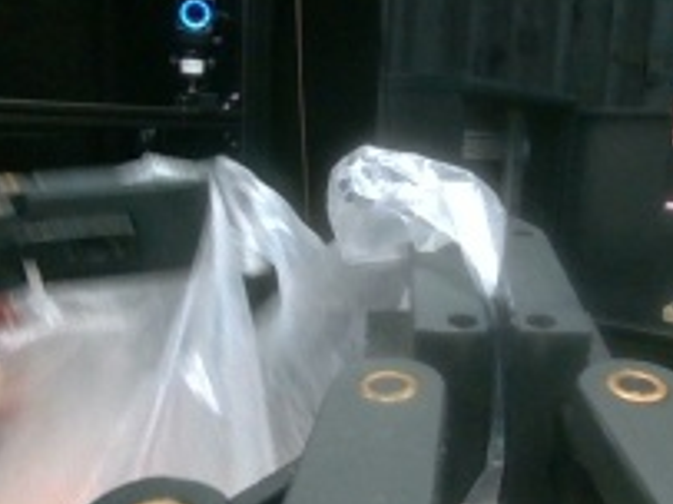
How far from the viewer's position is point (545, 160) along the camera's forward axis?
2044mm

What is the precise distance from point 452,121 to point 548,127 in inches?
19.97

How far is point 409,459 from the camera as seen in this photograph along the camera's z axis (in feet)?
0.200

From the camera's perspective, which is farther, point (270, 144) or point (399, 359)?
point (270, 144)

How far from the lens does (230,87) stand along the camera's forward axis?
5.001 feet

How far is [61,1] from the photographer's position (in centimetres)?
133.7

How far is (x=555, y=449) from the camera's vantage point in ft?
0.256

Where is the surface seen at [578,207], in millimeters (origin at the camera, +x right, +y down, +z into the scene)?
(701, -129, 2023)

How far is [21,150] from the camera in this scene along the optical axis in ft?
4.058

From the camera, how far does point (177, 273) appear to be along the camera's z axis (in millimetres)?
181

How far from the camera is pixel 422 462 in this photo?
61 millimetres

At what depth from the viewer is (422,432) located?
65 millimetres

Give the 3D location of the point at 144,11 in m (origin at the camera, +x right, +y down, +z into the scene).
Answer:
(-0.368, -0.467, 1.444)

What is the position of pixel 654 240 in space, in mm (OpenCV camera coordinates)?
(866, -31, 1878)

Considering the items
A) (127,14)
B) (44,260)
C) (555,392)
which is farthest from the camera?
(127,14)

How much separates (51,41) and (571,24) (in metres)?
1.370

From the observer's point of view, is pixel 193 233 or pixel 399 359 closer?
pixel 399 359

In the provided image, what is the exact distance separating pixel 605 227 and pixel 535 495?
2.039 m

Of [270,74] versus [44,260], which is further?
[270,74]

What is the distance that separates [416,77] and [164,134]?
0.577 meters

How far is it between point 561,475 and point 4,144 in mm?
1280

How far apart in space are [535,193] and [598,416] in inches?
82.42

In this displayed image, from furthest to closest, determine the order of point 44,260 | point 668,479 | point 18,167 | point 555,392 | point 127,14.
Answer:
1. point 127,14
2. point 18,167
3. point 44,260
4. point 555,392
5. point 668,479
